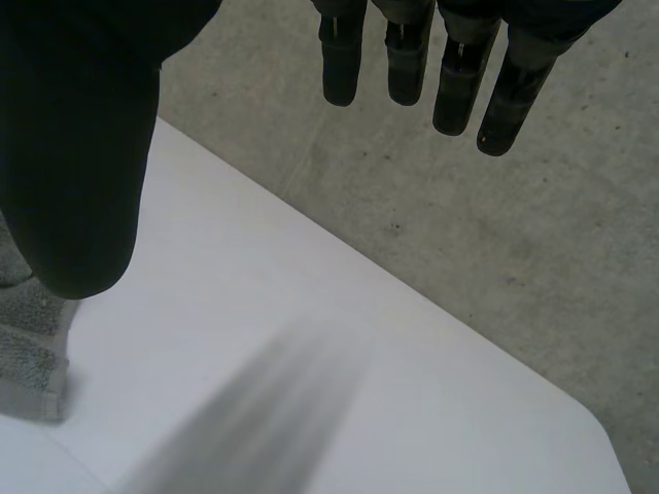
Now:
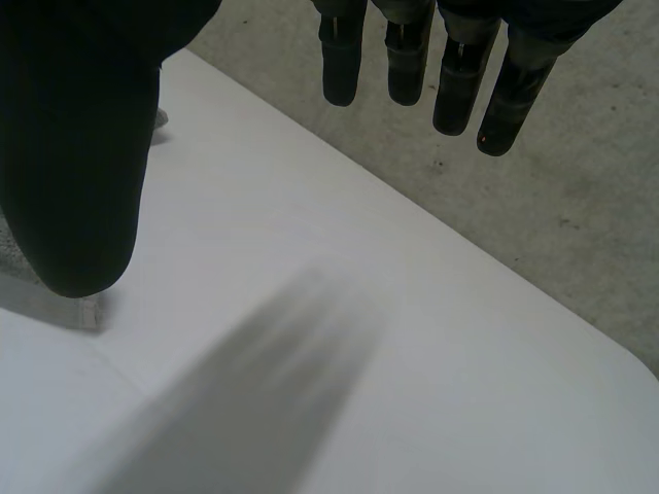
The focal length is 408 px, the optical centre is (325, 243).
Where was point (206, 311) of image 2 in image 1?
[168, 390]
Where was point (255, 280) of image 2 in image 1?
[217, 355]
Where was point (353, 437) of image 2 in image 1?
out of view
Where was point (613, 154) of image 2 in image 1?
[548, 220]
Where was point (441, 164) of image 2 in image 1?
[397, 226]
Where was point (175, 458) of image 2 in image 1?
out of view
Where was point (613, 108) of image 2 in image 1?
[545, 180]
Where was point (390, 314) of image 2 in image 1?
[348, 380]
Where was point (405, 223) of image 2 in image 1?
[364, 285]
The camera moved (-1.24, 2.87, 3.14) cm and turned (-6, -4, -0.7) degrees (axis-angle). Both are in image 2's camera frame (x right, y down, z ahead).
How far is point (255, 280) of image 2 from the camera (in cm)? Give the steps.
Same point in image 1: (217, 355)
Lens distortion: small
With the camera's turn undone = (217, 355) rotated by (6, 4, 0.7) degrees = (248, 308)
Shift in y = 308 − 280 = 28 px
Pixels from centre = 308 − 243 = 65 px
Depth = (focal length × move down − pixels from centre × move ahead) ÷ shift = (408 × 2.87 − 65 × 3.14) ÷ 28 = (1170.96 − 204.1) ÷ 28 = 966.86 ÷ 28 = 34.5 cm
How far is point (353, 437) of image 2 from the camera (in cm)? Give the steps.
Same point in image 1: out of view, so can't triangulate
Estimated depth ≈ 26.9 cm
